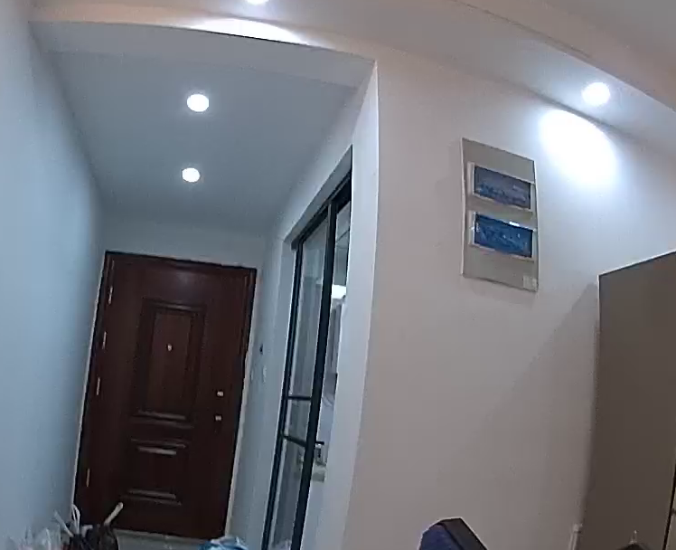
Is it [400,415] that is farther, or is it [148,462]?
[148,462]

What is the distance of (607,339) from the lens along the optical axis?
1889 millimetres

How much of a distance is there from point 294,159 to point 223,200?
0.870 meters

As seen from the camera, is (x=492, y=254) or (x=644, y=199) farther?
(x=644, y=199)

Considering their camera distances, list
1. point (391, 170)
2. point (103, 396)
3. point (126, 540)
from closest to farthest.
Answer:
1. point (391, 170)
2. point (126, 540)
3. point (103, 396)

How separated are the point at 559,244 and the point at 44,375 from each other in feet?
8.055

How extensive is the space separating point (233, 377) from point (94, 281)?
4.184 ft

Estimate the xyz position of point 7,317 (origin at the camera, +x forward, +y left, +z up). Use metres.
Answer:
(1.830, 1.236, -0.134)

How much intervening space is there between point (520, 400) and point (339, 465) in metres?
0.658

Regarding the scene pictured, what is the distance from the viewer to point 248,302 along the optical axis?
427.0 cm

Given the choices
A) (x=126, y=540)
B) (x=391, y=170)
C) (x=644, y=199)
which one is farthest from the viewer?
(x=126, y=540)

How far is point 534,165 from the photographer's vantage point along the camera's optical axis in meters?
2.028

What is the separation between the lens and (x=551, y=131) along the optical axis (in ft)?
6.894

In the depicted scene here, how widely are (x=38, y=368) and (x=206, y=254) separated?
2.000 m

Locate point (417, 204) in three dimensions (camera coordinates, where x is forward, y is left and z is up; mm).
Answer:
(1840, -272, 234)

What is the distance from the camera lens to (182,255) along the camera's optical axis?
4.172 m

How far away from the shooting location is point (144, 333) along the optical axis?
399.2 centimetres

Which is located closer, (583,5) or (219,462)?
(583,5)

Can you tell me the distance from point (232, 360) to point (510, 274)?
108.13 inches

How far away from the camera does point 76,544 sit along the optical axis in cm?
241.4

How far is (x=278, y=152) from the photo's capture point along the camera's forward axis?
289.8 centimetres

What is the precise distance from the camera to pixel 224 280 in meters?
4.250

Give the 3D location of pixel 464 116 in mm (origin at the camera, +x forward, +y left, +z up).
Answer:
(1982, -491, 588)
